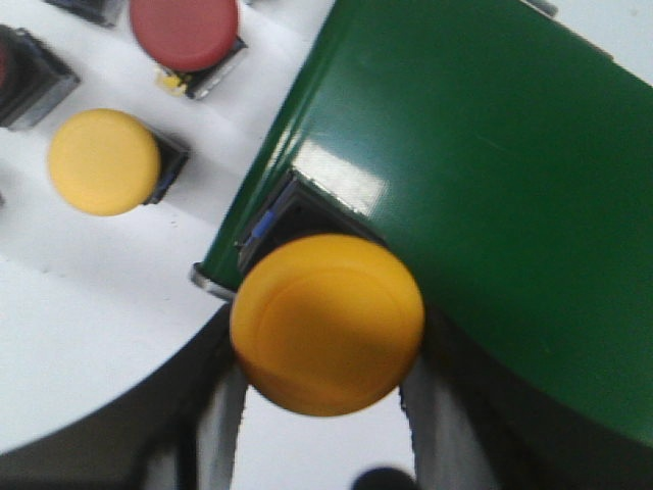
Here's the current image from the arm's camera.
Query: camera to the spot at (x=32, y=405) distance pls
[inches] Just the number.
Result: 10.5
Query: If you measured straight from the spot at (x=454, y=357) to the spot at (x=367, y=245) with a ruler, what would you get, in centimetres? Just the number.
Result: 2.9
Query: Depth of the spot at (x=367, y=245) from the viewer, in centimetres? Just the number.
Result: 10.2
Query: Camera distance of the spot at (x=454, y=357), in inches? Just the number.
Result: 3.3
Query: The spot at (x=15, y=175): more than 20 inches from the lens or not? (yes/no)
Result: No.
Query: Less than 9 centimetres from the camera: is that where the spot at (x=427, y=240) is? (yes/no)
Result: No.
